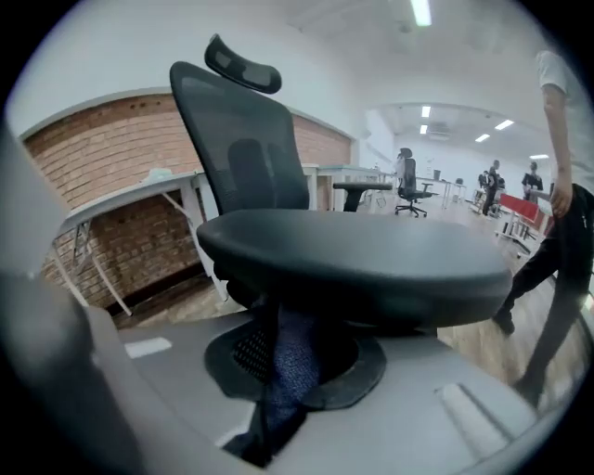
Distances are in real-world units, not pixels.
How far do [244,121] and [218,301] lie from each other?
0.947 meters

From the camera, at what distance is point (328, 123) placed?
1.604 m

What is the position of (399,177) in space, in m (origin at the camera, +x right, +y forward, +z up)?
(1.753, 2.052, 1.063)

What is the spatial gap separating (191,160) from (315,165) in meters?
0.912

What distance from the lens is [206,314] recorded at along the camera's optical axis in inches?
26.88

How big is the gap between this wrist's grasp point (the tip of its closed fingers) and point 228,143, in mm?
364

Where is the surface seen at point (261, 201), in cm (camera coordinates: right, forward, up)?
(-10.3, 36.6, 9.8)

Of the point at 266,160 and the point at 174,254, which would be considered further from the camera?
the point at 174,254

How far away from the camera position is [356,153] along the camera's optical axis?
2.445 m

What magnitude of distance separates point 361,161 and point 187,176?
9.880ft

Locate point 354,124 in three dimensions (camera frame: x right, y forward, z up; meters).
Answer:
(1.006, 2.084, 2.096)

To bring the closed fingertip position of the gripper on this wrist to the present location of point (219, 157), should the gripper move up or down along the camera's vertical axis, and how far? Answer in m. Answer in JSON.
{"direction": "up", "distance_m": 0.230}

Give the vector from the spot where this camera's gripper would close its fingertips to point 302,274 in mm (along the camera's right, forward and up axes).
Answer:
(8, -38, 35)

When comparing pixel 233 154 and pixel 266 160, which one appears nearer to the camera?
pixel 233 154

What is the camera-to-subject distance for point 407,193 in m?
1.981

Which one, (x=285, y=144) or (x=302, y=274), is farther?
(x=285, y=144)

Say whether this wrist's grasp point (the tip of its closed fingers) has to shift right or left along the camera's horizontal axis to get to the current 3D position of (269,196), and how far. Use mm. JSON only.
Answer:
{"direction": "left", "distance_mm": 80}

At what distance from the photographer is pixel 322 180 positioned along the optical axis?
2.020 metres

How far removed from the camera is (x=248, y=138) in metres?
0.326

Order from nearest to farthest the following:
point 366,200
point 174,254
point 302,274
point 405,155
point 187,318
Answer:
1. point 302,274
2. point 187,318
3. point 174,254
4. point 405,155
5. point 366,200

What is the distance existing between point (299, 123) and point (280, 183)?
1.542 m

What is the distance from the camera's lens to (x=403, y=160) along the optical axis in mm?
1824

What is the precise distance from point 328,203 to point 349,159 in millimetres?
1163

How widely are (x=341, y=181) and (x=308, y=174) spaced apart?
233 millimetres

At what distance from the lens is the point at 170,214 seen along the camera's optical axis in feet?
2.589

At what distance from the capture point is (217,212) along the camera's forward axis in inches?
22.61

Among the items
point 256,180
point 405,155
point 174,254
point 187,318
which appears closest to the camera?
point 256,180
